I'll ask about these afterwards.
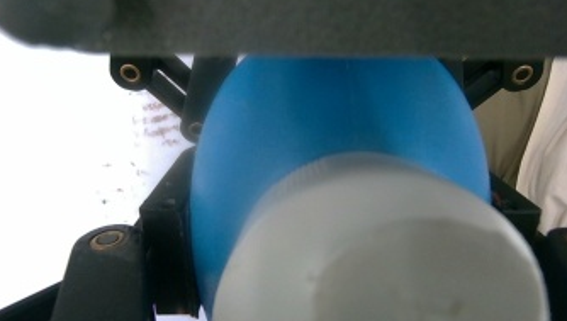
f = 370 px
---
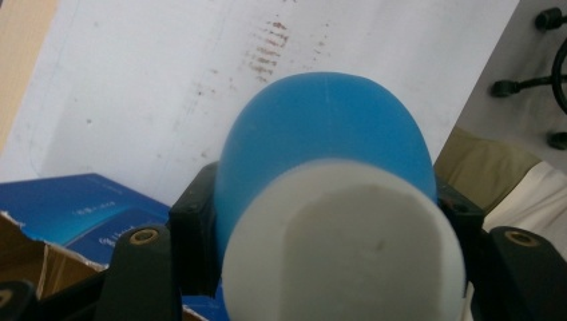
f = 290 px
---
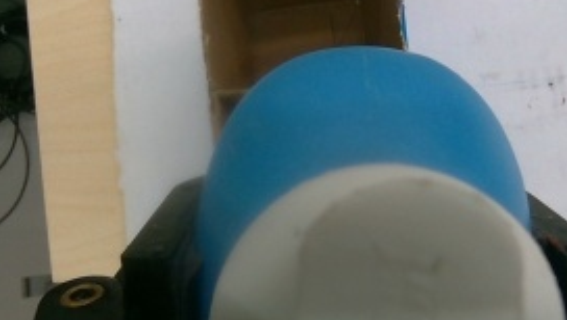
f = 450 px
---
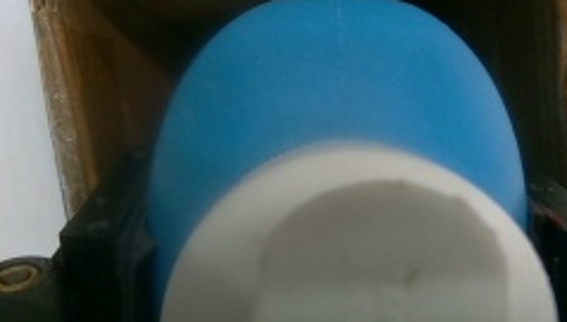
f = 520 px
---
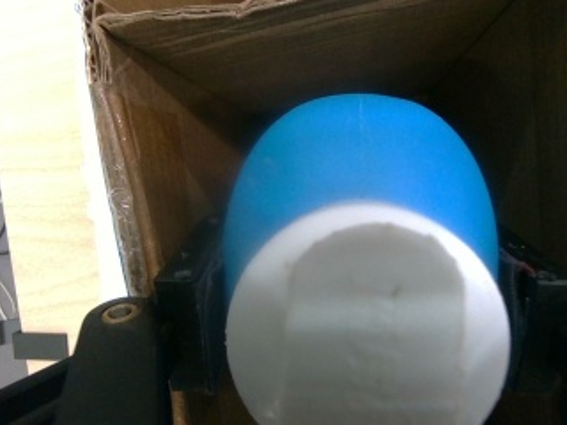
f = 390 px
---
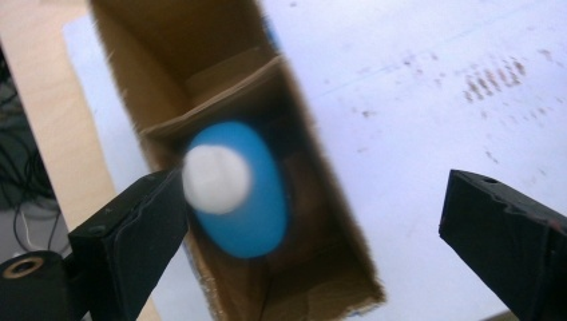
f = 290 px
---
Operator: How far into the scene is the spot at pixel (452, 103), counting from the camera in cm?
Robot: Approximately 32.4 centimetres
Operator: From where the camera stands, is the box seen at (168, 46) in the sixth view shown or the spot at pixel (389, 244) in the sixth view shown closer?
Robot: The box seen at (168, 46) in the sixth view shown
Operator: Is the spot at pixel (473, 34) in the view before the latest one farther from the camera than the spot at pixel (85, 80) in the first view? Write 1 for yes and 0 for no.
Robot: 0
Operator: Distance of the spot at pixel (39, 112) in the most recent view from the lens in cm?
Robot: Approximately 37.3 centimetres
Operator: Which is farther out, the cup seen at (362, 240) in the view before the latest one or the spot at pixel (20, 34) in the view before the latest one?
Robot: The spot at pixel (20, 34) in the view before the latest one
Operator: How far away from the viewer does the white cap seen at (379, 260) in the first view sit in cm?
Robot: Approximately 5.7 centimetres
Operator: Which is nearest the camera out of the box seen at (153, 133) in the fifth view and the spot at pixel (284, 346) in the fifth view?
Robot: The spot at pixel (284, 346) in the fifth view
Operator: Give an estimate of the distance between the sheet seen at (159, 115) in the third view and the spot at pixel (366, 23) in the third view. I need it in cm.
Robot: Approximately 19.3 centimetres
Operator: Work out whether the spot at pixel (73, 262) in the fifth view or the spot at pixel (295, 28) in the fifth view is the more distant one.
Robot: The spot at pixel (73, 262) in the fifth view
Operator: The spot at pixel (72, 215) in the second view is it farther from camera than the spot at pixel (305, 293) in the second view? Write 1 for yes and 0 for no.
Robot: 1
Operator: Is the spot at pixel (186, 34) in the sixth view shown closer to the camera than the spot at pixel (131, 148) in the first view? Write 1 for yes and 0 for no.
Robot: 1
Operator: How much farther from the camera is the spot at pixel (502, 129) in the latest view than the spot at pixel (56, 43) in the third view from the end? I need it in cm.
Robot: 22.3 centimetres
